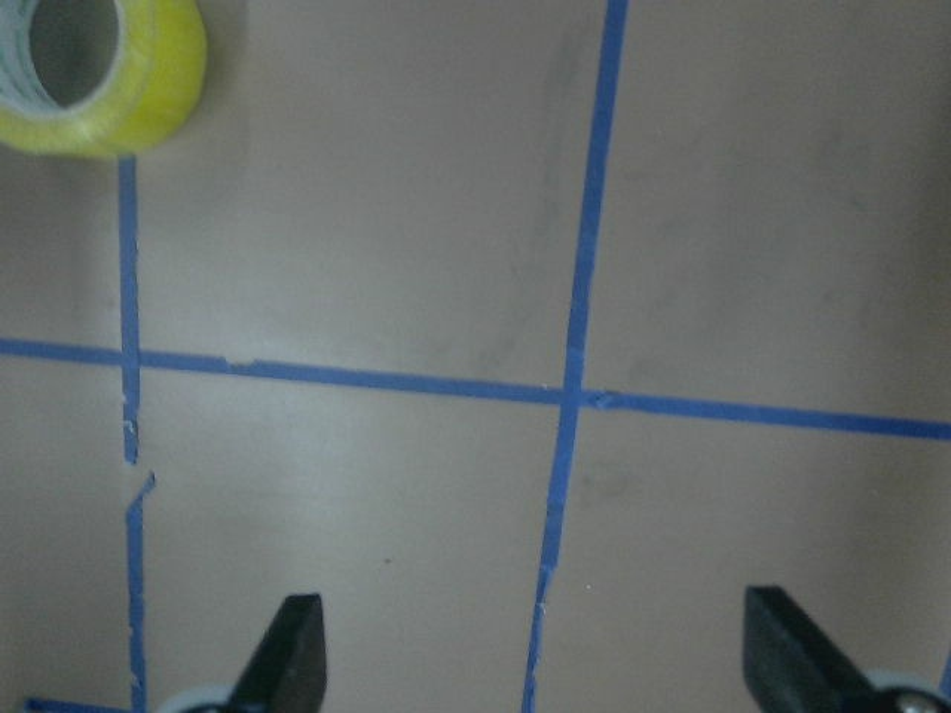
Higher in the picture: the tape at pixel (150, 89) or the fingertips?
The tape at pixel (150, 89) is higher in the picture.
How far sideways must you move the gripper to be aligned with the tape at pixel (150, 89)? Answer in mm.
The sideways correction needed to align the end effector with the tape at pixel (150, 89) is 164 mm to the left.
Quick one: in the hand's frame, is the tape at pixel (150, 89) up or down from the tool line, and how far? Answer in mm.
The gripper's vertical error to the tape at pixel (150, 89), expressed in its own frame, is 163 mm up.
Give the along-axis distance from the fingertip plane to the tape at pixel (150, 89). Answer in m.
The forward offset of the tape at pixel (150, 89) from the gripper's fingertips along the gripper's axis is 0.178 m.
